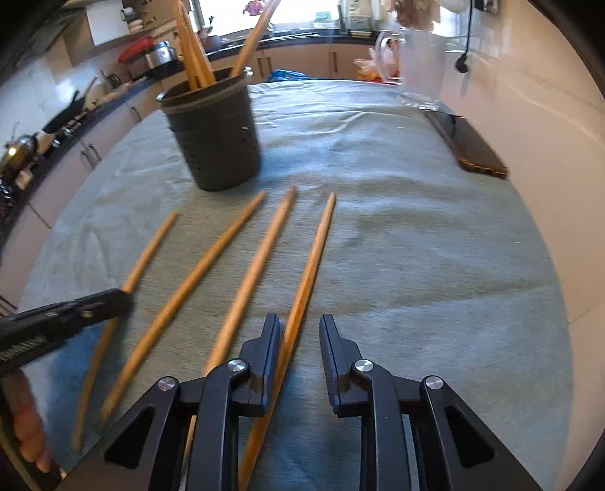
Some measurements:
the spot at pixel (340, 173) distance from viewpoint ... 20 centimeters
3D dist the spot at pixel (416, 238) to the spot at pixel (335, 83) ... 40 centimeters
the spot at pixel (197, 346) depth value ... 12 centimeters
